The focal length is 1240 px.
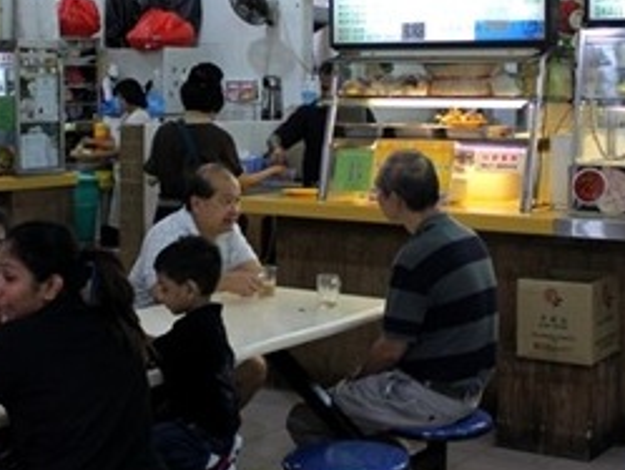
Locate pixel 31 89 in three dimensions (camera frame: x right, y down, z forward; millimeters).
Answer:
(-1762, -910, 7647)

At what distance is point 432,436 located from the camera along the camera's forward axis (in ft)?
13.8

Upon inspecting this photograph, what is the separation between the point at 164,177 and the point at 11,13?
1.85 meters

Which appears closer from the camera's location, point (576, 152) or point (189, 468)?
point (189, 468)

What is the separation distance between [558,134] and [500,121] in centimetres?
35

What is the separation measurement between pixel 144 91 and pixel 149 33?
0.46 metres

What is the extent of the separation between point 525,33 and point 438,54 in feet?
1.48

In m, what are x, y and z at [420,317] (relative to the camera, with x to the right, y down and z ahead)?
(0.36, 0.27, 4.19)

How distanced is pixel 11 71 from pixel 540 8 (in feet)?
11.2

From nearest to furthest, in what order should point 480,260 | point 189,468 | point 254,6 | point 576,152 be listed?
point 189,468 → point 480,260 → point 576,152 → point 254,6

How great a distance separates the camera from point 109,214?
9223mm

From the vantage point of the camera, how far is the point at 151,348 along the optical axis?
364cm

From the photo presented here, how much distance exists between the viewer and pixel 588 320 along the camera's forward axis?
5.30 m

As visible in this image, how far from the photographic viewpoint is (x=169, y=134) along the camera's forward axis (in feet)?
21.4

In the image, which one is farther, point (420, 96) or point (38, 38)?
point (38, 38)

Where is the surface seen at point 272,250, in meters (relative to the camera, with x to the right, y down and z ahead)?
(-0.24, 0.09, 7.48)

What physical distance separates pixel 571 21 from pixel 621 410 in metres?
3.27

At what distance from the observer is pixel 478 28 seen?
5.97 metres

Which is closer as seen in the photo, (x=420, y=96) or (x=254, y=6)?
(x=420, y=96)

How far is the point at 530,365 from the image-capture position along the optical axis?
5521 mm

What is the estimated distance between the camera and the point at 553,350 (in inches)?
213

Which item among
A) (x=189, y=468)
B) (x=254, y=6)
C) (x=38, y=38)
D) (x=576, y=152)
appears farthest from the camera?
(x=254, y=6)

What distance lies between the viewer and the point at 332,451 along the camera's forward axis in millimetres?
3882
